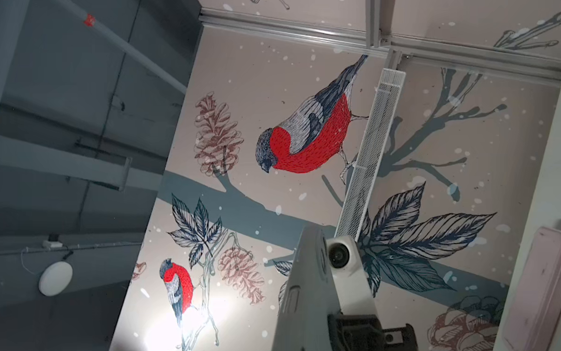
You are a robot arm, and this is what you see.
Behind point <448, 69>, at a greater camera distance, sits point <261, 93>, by 13.3 centimetres.
